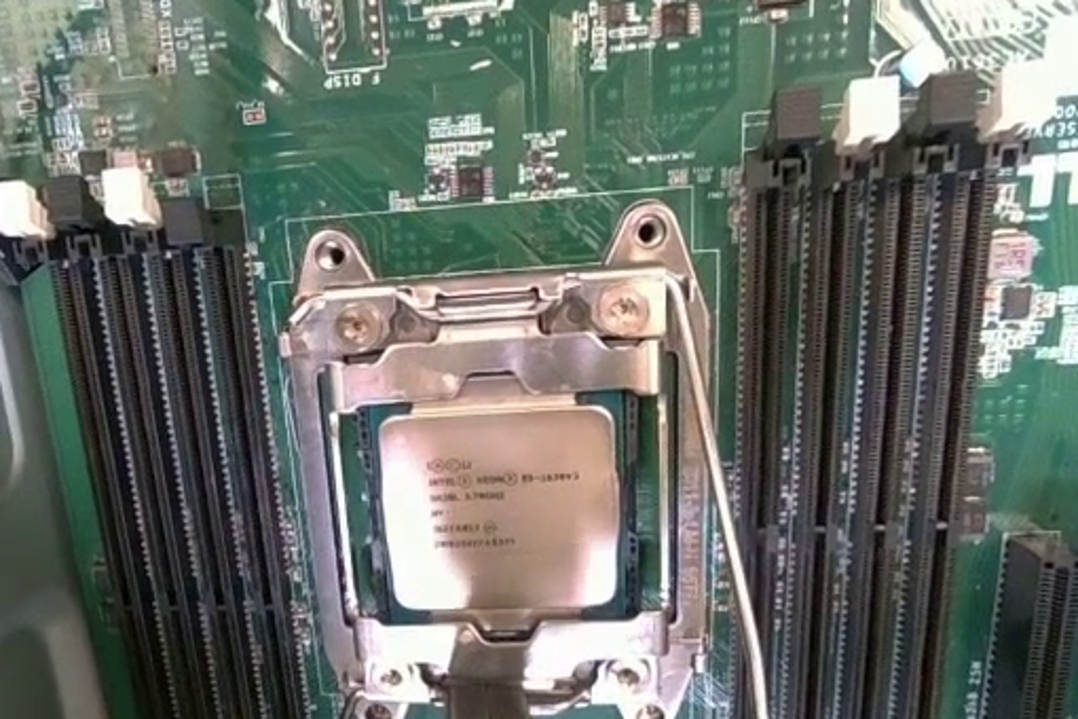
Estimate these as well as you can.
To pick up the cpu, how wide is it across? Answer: about 4.4 centimeters
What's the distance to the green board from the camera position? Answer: about 14.1 centimeters
